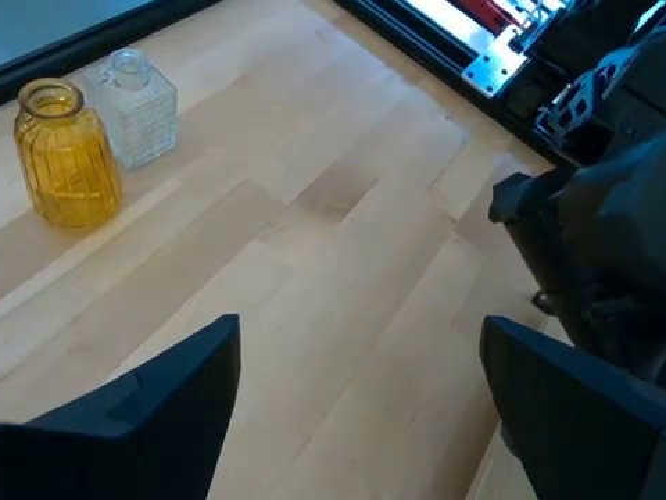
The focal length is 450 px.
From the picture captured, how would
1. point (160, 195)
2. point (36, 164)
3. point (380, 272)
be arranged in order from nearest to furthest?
point (36, 164), point (160, 195), point (380, 272)

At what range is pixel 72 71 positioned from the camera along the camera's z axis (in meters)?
0.422

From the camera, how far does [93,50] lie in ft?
1.425

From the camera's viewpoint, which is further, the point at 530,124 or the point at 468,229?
the point at 530,124

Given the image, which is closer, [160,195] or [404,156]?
[160,195]

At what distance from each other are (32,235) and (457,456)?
379 mm

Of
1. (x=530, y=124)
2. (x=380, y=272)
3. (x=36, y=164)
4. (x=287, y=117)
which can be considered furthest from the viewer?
(x=530, y=124)

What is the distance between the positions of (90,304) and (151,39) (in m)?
0.306

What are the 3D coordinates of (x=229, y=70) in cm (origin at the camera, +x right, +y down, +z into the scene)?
(-11.4, -19.8, 49.1)

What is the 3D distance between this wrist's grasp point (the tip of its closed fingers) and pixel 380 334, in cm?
29.2

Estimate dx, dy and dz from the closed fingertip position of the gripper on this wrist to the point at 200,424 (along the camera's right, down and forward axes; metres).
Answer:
(-0.030, 0.011, -0.031)

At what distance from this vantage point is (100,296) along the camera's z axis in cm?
33.3

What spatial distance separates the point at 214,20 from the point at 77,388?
0.429 m

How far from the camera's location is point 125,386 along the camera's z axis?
0.221ft

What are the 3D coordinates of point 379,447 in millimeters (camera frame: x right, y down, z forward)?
(36, 153, 346)

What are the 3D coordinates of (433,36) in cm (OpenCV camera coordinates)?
(14.0, -29.7, 63.1)

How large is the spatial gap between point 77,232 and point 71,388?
123 millimetres

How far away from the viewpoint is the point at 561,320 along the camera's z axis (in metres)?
0.269

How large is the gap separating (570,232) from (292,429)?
0.231 metres

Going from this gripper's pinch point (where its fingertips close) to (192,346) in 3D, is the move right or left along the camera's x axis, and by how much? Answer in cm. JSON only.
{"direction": "left", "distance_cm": 3.3}

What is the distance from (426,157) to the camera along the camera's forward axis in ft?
1.718

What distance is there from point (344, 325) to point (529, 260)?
0.169 metres

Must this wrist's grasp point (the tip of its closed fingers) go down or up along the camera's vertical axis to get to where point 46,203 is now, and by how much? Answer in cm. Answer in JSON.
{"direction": "up", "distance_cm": 5.5}

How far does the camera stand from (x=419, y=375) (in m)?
0.387

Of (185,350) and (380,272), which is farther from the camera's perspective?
(380,272)

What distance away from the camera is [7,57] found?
1.282 feet

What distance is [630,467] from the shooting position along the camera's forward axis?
6.3 cm
